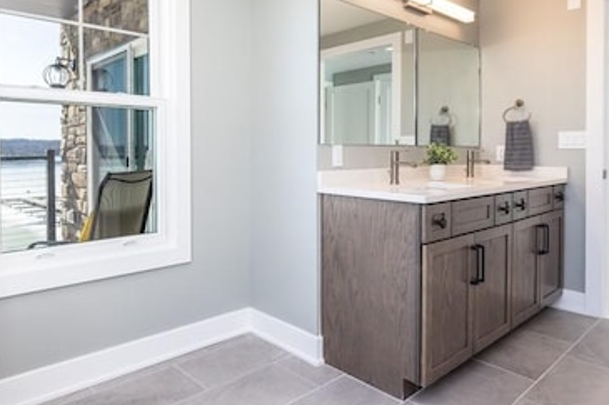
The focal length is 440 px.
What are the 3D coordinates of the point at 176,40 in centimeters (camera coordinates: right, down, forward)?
(-68, -86, 219)

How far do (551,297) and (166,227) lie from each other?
2.52 m

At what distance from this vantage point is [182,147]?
2282 mm

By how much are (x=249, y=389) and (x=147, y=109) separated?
57.6 inches

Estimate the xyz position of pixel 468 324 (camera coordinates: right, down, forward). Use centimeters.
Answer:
(75, 56, 227)

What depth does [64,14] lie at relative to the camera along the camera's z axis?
186 cm

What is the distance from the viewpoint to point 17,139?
1.80 meters

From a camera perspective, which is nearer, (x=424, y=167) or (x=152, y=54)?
(x=152, y=54)

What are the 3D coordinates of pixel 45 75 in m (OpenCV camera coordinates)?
(-1.19, -0.58, 1.84)

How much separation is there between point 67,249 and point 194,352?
0.90 meters

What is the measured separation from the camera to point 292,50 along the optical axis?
7.65ft

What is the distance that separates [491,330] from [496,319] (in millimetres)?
75

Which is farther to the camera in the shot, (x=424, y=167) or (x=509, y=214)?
(x=424, y=167)

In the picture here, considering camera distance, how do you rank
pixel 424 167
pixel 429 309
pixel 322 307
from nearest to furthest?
pixel 429 309 < pixel 322 307 < pixel 424 167

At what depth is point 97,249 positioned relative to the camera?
2083mm

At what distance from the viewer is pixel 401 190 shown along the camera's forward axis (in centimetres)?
216

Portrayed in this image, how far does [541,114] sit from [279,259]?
85.1 inches

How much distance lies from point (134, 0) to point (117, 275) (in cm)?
143

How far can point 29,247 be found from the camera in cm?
187

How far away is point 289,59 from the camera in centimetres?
235

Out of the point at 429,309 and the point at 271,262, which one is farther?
the point at 271,262

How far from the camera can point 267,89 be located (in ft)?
8.15

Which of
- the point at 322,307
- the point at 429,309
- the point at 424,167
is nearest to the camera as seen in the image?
the point at 429,309
